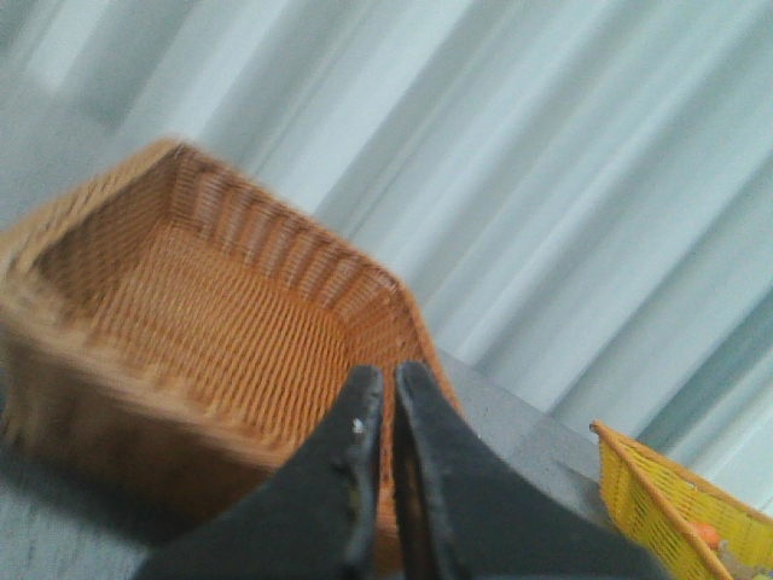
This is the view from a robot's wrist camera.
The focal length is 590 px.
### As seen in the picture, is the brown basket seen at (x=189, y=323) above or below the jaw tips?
Above.

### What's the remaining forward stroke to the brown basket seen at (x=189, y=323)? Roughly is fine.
24 cm.

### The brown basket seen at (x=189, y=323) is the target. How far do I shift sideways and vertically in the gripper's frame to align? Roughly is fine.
Left 12 cm / down 9 cm.

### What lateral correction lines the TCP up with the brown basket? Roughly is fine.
Left 12 cm.

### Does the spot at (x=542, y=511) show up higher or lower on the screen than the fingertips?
Lower.

